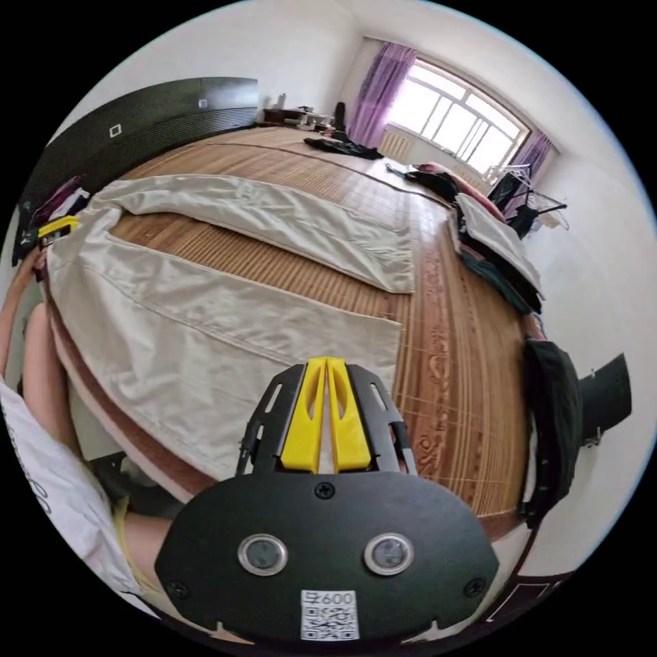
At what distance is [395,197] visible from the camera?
2.312 feet

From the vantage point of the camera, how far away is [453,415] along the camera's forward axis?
269 mm

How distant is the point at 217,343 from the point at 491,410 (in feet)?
1.716

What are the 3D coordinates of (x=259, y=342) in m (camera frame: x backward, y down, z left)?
(-0.288, 0.008, 0.104)

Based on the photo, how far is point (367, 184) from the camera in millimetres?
707

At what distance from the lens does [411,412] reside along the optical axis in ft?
0.866

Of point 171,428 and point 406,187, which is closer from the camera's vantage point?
point 171,428

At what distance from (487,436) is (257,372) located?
0.430 m

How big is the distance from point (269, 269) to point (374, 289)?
0.217m

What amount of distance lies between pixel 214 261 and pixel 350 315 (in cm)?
29.7

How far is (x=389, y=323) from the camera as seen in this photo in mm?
352

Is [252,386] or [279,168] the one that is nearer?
[252,386]

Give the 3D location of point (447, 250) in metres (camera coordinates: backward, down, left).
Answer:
(-0.547, -0.296, -0.413)

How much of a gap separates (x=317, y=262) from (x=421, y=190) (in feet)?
3.132

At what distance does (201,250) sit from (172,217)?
21.5 cm

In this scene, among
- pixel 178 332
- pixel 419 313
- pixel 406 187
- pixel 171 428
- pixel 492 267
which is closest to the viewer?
pixel 171 428

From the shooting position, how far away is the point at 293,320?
12.65 inches

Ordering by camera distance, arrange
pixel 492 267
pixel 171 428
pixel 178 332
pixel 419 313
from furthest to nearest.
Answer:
pixel 492 267, pixel 419 313, pixel 178 332, pixel 171 428

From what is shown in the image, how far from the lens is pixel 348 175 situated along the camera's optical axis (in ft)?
2.346

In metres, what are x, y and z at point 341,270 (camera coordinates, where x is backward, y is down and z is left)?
(-0.402, -0.143, -0.033)

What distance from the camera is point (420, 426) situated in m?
0.254

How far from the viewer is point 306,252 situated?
405 mm

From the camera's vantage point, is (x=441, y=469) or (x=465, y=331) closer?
(x=441, y=469)
